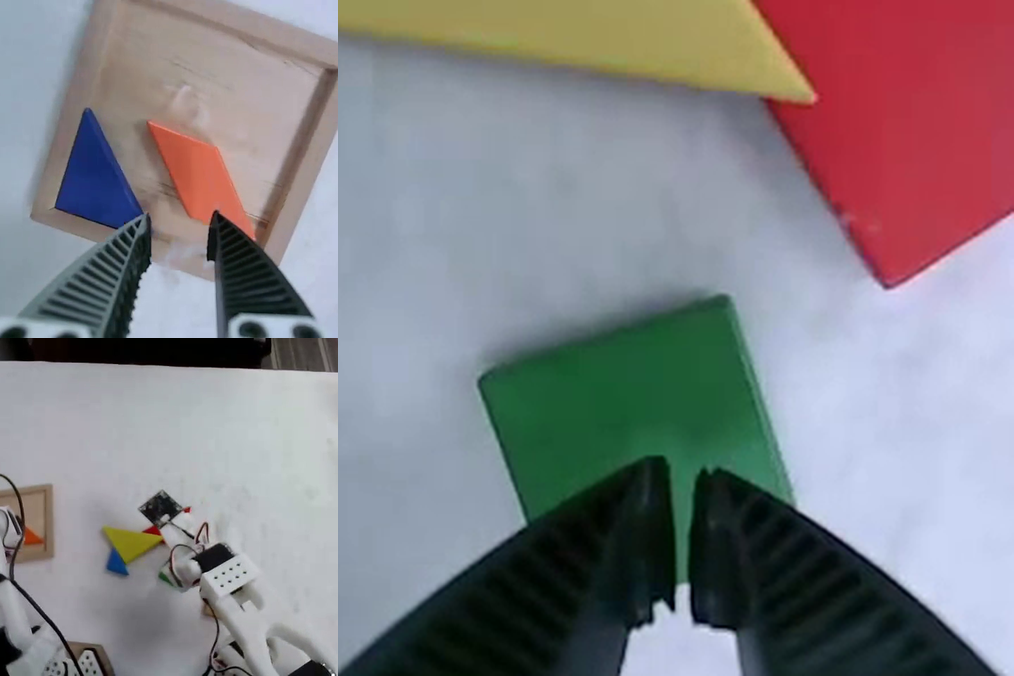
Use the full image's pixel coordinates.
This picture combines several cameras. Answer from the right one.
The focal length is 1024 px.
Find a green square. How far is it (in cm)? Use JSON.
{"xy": [632, 406], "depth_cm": 13.6}
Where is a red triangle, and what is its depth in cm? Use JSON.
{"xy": [996, 42], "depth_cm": 12.7}
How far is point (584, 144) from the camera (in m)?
0.135
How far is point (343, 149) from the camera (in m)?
0.134
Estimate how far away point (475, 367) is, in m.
0.139
